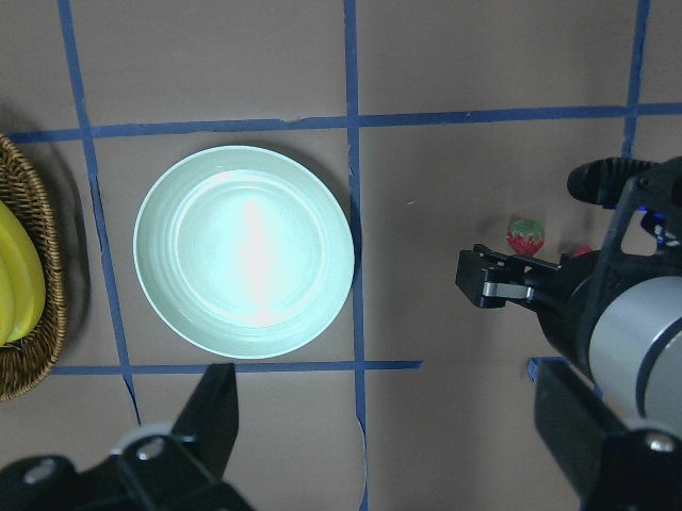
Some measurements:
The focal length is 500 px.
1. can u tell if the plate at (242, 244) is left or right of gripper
left
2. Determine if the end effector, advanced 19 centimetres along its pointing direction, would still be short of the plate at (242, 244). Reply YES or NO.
YES
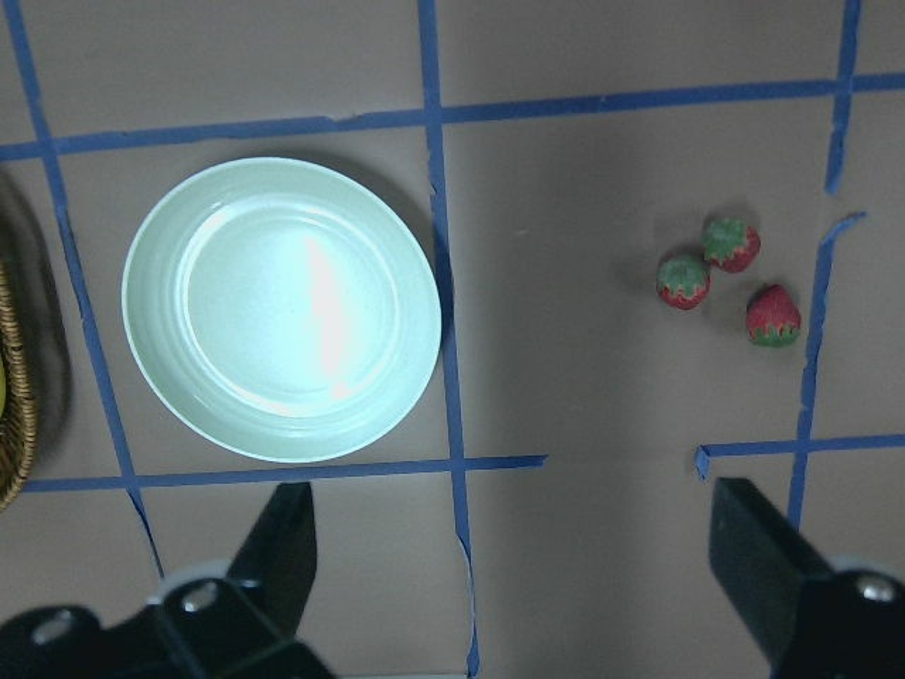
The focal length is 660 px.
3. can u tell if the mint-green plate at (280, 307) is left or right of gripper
left
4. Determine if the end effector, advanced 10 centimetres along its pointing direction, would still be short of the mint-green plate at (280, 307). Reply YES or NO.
YES
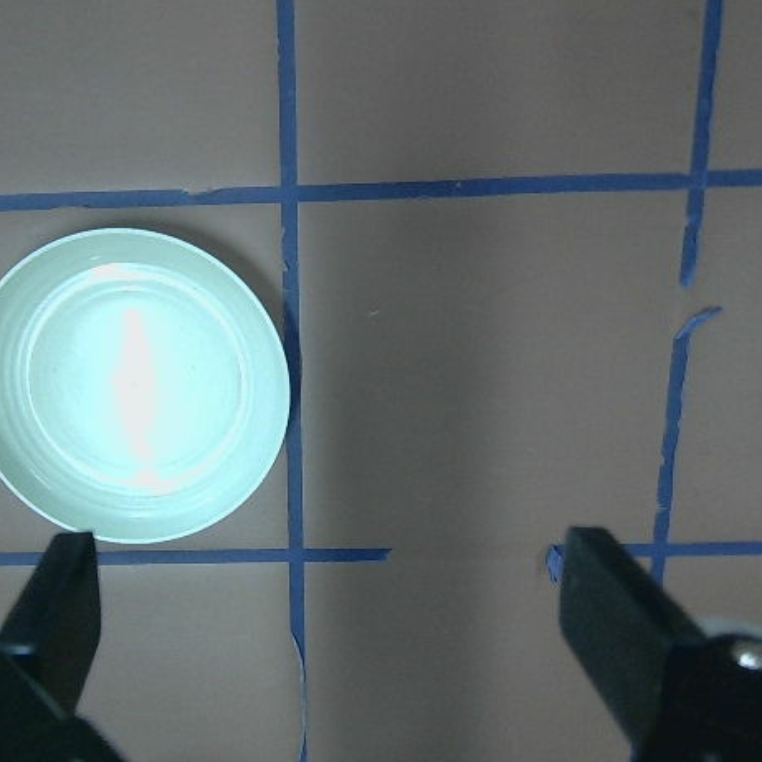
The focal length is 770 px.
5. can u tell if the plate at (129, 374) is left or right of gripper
left
